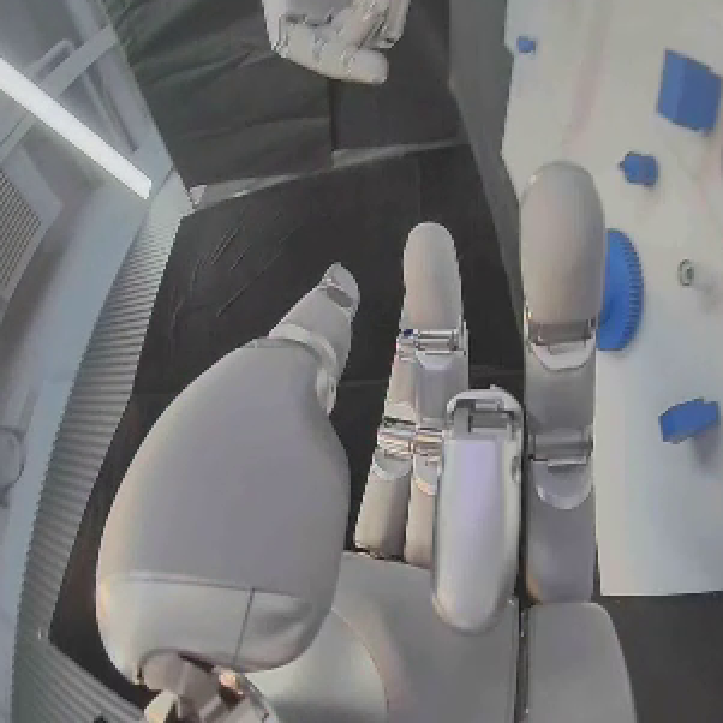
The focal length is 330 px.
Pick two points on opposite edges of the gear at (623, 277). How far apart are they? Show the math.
Actual size ≈ 5.5 cm
Opposite edges: (618, 350), (627, 235)
Size in the image = sqrt((627 - 618)^2 + (350 - 235)^2) = 115 px
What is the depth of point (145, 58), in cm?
94.9
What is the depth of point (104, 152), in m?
1.298
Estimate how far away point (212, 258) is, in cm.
116.9
